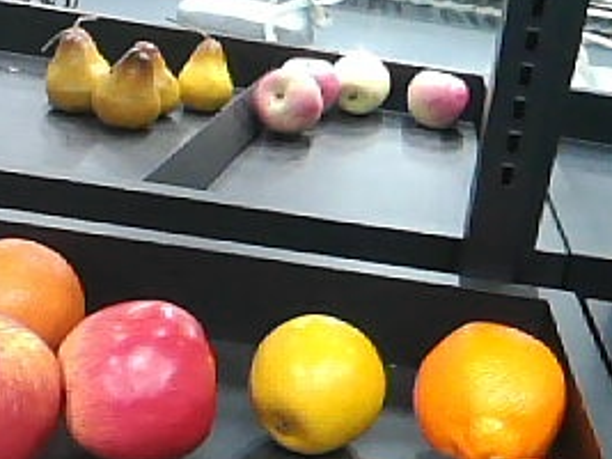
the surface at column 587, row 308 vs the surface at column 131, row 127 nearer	The surface at column 587, row 308
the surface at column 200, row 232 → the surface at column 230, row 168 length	34 centimeters
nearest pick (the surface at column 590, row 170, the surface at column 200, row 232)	The surface at column 200, row 232
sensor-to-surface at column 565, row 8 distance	79 centimeters
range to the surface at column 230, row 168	127 centimeters
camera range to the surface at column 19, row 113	136 centimeters
